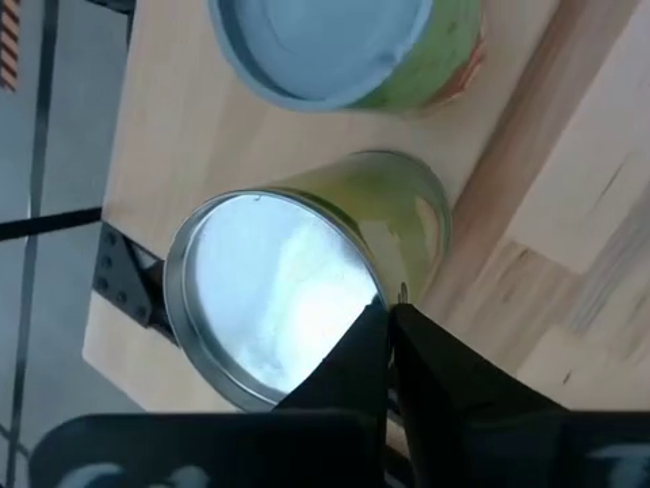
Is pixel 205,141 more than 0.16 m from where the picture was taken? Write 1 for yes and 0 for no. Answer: 1
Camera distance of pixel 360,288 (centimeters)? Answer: 11.4 cm
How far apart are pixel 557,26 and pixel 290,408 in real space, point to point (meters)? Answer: 0.206 m
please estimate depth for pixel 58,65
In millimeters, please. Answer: 1443 mm
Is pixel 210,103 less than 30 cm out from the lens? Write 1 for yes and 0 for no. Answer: 1
